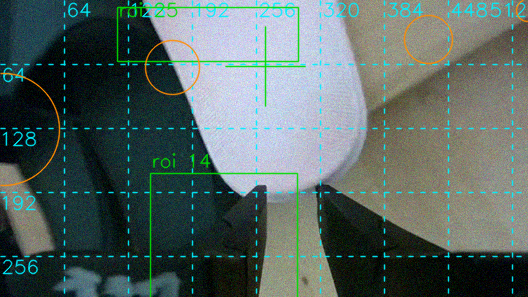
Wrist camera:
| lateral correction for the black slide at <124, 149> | left |
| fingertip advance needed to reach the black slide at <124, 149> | 6.2 cm |
